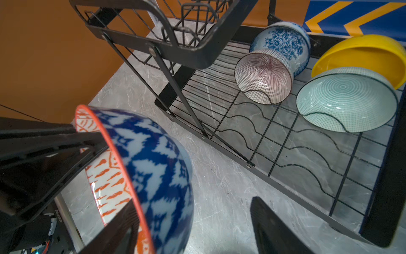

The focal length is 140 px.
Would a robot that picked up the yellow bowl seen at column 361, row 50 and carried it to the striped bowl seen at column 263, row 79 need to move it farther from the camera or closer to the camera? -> farther
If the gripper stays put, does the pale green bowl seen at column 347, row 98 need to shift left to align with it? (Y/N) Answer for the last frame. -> Y
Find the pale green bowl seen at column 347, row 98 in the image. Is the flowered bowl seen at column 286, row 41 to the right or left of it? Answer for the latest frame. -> left
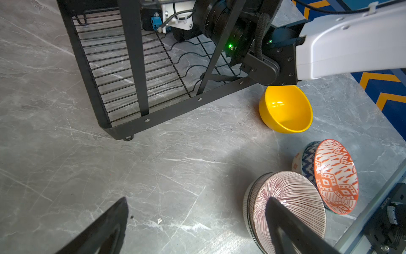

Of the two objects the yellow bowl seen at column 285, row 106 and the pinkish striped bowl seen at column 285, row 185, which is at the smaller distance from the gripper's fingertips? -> pinkish striped bowl
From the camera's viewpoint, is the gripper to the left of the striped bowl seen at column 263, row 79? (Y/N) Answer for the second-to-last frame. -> Y
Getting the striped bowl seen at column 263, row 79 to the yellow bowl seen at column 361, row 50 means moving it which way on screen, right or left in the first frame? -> right
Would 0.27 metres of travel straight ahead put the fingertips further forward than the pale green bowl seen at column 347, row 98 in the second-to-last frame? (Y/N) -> Y
